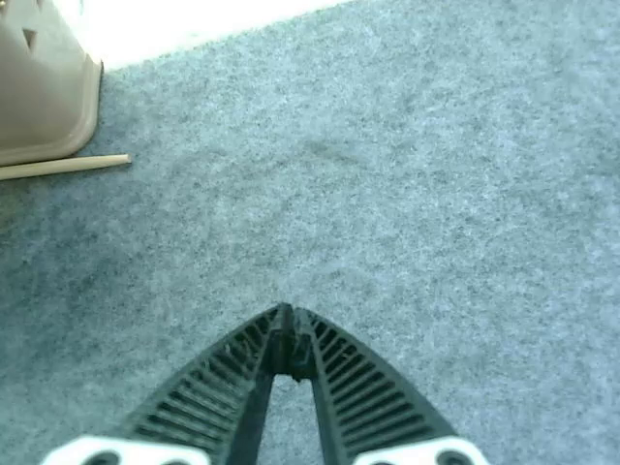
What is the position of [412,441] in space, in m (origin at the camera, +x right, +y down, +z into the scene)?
(0.016, 0.038, 0.079)

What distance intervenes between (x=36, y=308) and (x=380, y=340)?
136 mm

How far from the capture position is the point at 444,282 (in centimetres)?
17.1

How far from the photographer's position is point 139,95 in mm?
218

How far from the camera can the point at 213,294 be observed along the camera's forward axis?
17.3 cm

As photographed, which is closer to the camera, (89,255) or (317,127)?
(89,255)

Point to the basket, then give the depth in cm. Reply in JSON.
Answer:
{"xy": [39, 87], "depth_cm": 17.9}

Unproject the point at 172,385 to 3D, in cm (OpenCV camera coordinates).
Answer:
(-3.1, 3.2, 9.2)

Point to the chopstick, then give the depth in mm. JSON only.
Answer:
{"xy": [63, 167], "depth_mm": 198}

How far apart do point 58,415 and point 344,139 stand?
15.8cm

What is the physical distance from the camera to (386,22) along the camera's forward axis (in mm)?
231

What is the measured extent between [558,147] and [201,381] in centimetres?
17.8

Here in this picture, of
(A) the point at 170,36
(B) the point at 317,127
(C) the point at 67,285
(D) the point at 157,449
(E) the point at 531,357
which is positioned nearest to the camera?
(D) the point at 157,449

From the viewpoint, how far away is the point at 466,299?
0.167m

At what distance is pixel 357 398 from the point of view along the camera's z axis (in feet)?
0.295

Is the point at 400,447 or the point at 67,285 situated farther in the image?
the point at 67,285

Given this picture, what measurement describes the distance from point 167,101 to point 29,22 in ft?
0.204

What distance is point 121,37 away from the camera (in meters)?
0.236

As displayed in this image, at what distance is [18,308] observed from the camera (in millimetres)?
174
